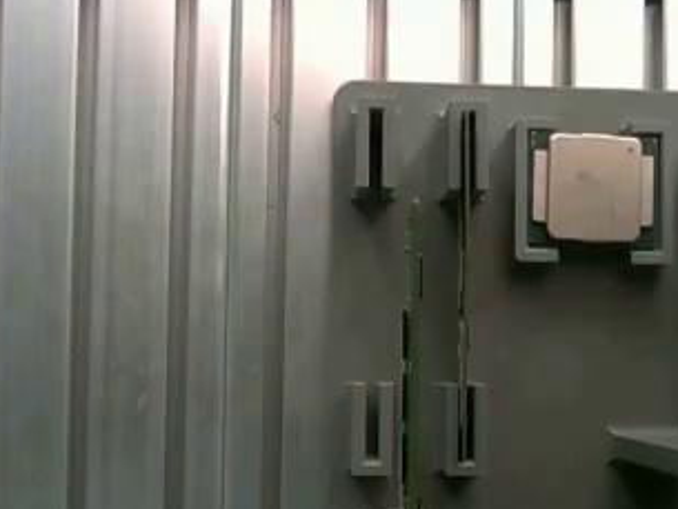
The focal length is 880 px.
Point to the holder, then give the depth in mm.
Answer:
(359, 436), 332 mm

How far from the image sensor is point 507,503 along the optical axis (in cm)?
34.6

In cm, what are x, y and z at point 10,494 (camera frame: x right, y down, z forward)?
(-13.4, 9.8, 35.1)

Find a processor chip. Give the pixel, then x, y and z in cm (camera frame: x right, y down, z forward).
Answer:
(592, 185), at (10.1, -2.7, 35.2)

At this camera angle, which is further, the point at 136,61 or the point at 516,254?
the point at 136,61

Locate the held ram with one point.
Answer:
[412,434]

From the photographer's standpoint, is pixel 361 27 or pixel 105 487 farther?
pixel 361 27

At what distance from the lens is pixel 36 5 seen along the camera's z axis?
1.244ft

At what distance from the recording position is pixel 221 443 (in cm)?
35.5

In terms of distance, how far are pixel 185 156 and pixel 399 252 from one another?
0.097 m

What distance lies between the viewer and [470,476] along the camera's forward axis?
34.7 centimetres

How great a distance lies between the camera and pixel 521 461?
34.9 cm

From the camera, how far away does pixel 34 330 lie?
0.360 meters

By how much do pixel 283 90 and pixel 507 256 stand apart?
117 millimetres

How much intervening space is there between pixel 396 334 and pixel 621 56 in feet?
0.507

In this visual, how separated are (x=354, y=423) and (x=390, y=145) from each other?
10.8cm

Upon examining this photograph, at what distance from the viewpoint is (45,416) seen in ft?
1.165

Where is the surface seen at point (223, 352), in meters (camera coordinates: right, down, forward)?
(-0.048, 0.041, 0.361)

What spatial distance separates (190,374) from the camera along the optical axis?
0.360m
